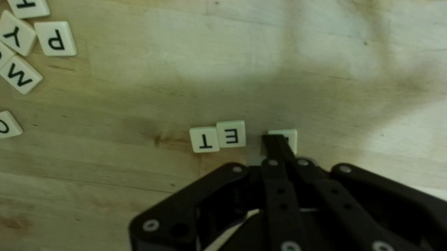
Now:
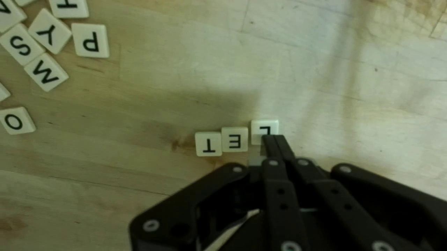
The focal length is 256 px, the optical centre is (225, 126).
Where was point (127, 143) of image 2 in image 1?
[110, 140]
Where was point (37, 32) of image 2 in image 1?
[3, 36]
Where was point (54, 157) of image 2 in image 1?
[44, 158]
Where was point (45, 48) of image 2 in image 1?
[14, 51]
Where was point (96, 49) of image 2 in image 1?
[62, 47]
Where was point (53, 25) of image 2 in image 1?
[17, 27]
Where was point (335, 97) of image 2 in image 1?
[322, 78]
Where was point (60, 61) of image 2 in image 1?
[32, 62]
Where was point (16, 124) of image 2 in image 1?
[4, 128]
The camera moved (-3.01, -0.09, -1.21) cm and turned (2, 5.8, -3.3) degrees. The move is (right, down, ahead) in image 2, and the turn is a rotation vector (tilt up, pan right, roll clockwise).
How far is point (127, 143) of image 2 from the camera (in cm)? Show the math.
Match in image 1: (110, 140)
Lens distortion: small
Without the rotation = (110, 140) rotated by (-2, -5.8, 3.3) degrees = (76, 142)
Shift in x = 76 − 127 = -51 px
Pixels from centre = 76 − 225 = -149 px
Depth = (focal length × move right − pixels from centre × move ahead) / shift = (256 × (-3.01) − (-149) × (-1.21)) / (-51) = (-770.56 − 180.29) / (-51) = -950.85 / (-51) = 18.6 cm
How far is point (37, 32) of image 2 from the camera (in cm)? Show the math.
Match in image 1: (3, 36)
Lens distortion: small
Without the rotation = (3, 36) rotated by (-2, -5.8, 3.3) degrees = (-37, 23)
Shift in x = -37 − 37 = -74 px
Pixels from centre = -37 − 225 = -262 px
Depth = (focal length × move right − pixels from centre × move ahead) / shift = (256 × (-3.01) − (-262) × (-1.21)) / (-74) = (-770.56 − 317.02) / (-74) = -1087.58 / (-74) = 14.7 cm
